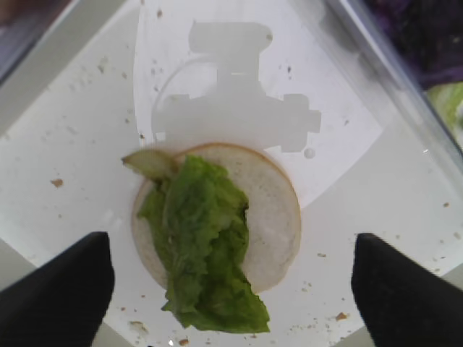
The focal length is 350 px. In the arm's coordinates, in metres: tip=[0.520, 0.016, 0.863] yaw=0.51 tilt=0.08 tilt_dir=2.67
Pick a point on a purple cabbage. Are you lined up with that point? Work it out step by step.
Purple cabbage: pixel (423, 29)
Spot straight below the gripper: (238, 183)
Offset right in the picture ≈ 0.079 m
Offset up in the picture ≈ 0.076 m
Picture right, in the arm's axes = (cos(yaw), sin(yaw)) = (cos(0.51), sin(0.51)) = (0.873, 0.488)
Picture up, in the arm's axes = (-sin(yaw), cos(yaw)) = (-0.488, 0.873)
Move = offset right * picture right + offset up * picture up = 0.079 * (0.873, 0.488) + 0.076 * (-0.488, 0.873) = (0.032, 0.105) m
Goal = tip + move = (0.520, 0.016) + (0.032, 0.105) = (0.552, 0.121) m
Length of the move = sqrt(0.032^2 + 0.105^2) = 0.110 m
Lined up (within 0.02 m)? 0.110 >= 0.02, so no
